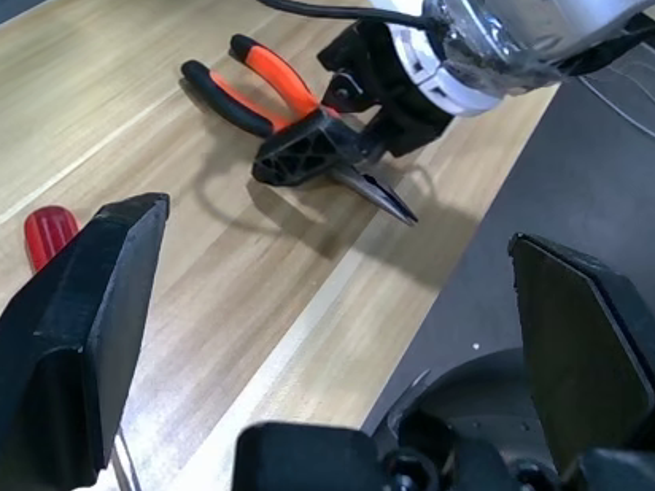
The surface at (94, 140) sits 342 mm from the camera.
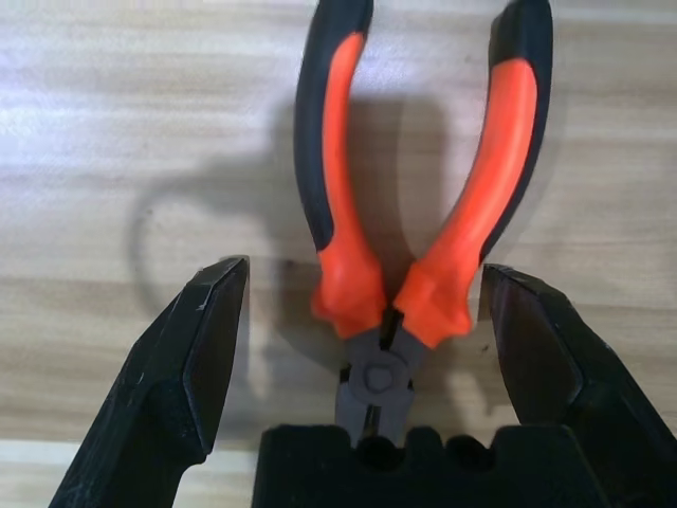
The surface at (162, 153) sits 125 mm from the camera.
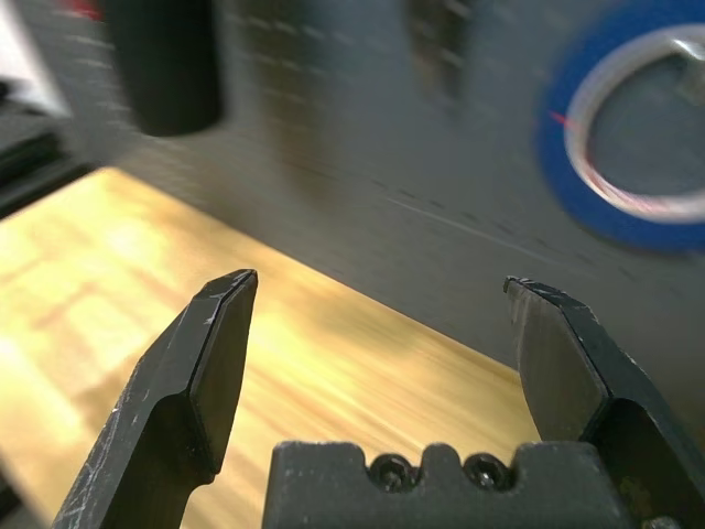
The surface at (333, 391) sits 360 mm from the camera.
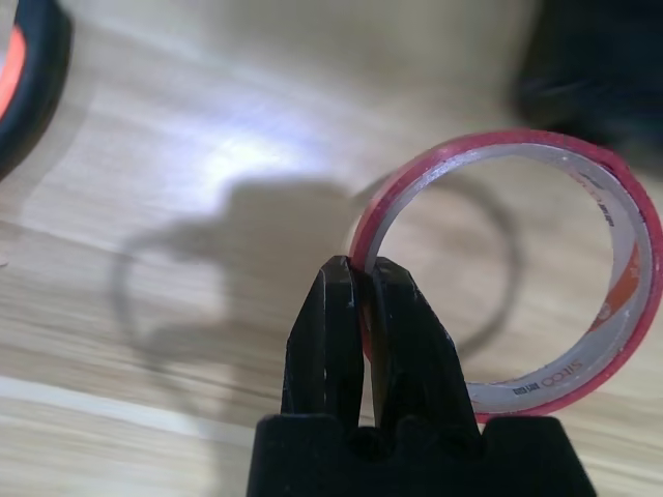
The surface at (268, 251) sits 166 mm from the camera.
